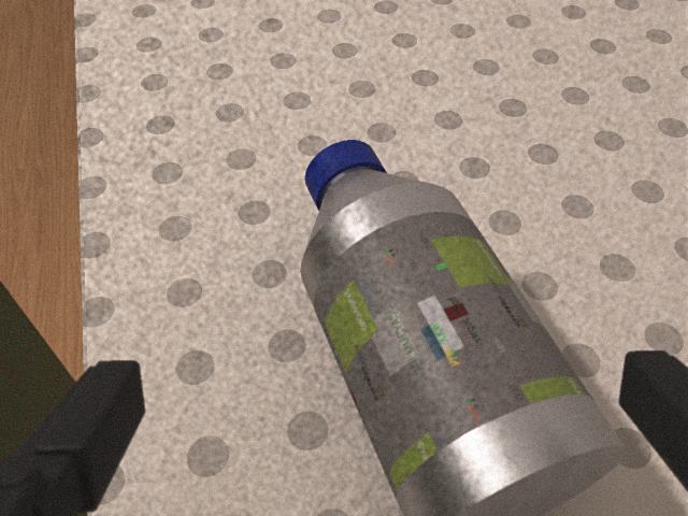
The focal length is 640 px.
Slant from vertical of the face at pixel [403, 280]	71 degrees
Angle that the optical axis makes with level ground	53 degrees
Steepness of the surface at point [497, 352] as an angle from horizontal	7 degrees
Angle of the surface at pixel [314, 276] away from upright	19 degrees
